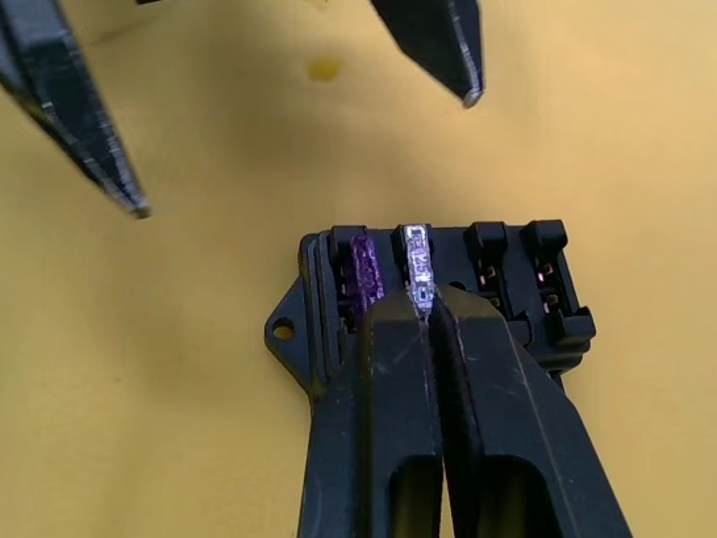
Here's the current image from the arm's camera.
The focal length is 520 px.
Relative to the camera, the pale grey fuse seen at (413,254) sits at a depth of 11.1 centimetres.
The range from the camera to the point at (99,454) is 11.5 centimetres.
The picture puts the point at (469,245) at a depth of 14.1 centimetres.
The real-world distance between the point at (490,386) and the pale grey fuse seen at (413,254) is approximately 4.8 centimetres.
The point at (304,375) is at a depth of 12.6 centimetres.
